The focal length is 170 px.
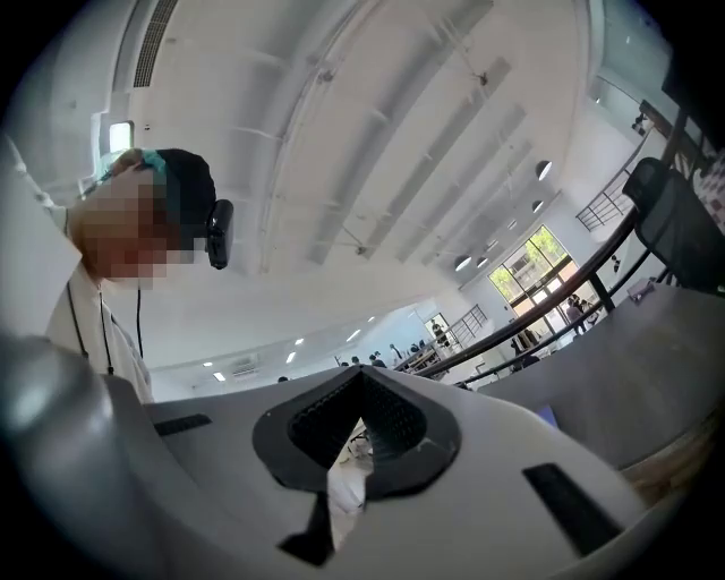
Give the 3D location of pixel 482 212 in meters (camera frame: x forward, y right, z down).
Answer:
(4.744, 3.860, -2.408)

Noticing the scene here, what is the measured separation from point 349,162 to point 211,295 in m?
2.870

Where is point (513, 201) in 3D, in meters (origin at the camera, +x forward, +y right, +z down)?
(4.735, 5.485, -3.111)

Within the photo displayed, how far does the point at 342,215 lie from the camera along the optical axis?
2794mm

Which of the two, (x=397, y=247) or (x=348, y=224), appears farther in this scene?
(x=397, y=247)

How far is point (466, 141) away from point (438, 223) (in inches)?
86.57

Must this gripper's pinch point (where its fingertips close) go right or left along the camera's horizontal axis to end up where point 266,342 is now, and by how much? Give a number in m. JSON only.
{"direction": "left", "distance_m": 1.411}

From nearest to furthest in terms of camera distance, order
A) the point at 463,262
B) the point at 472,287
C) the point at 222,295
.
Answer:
the point at 222,295
the point at 463,262
the point at 472,287

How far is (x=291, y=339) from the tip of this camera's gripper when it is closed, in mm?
2733

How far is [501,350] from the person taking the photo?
19.968 ft

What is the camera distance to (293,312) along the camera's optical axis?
273.3cm

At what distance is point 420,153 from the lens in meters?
2.595

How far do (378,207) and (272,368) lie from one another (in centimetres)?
682.7

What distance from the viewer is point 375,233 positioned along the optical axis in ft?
13.174

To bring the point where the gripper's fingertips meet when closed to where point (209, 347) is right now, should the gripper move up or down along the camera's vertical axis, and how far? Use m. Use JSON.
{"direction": "down", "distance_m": 0.771}

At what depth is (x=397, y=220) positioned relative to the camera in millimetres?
3737

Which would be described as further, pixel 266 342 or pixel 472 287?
pixel 472 287

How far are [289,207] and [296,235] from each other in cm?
54.7

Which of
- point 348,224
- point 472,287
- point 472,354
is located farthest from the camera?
point 472,287

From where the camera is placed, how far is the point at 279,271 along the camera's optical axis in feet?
9.810

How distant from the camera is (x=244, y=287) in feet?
8.091

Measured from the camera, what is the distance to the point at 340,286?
3.625m

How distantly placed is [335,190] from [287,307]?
2054 millimetres

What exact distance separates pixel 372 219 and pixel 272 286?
7.835 feet

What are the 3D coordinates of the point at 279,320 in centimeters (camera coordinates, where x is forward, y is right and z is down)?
(252.0, -135.0, 54.6)

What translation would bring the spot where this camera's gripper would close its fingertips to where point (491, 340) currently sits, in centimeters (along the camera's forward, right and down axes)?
(86.4, 85.6, 31.6)

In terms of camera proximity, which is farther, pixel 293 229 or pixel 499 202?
pixel 499 202
